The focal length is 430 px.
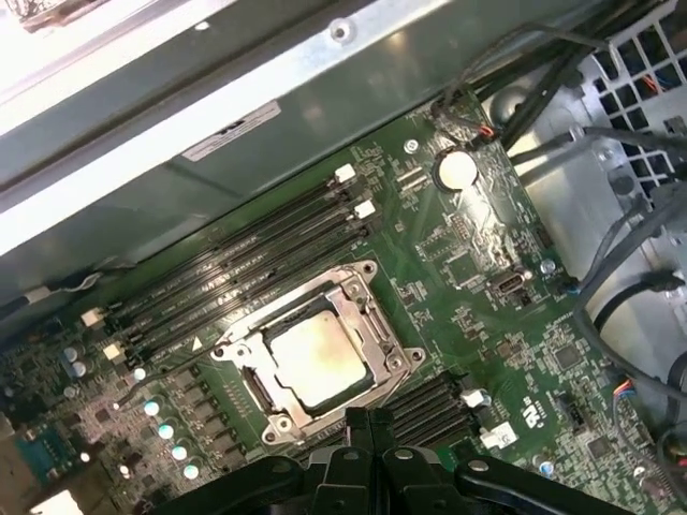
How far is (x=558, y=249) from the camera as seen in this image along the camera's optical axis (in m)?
0.249

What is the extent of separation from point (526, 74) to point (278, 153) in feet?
0.527

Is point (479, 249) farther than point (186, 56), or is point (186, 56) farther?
point (479, 249)

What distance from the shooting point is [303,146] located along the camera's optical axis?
0.186 metres

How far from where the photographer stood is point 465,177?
0.739 ft

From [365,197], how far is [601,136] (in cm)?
14.2

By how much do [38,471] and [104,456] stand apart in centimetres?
3.1

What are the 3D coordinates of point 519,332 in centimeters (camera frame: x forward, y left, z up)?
(23.8, -10.0, -3.9)

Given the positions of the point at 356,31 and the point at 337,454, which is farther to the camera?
the point at 337,454

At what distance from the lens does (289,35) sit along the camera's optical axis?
3.14 inches

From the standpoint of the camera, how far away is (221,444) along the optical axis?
0.233m

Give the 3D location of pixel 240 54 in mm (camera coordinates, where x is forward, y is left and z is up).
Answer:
(80, 19, 39)

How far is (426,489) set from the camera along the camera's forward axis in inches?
3.72

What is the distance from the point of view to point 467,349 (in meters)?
0.238

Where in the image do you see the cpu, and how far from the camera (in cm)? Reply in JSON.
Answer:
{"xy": [317, 359], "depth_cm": 22.8}

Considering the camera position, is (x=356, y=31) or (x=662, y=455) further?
(x=662, y=455)

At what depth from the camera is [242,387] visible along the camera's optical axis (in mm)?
235

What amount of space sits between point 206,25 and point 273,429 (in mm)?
210
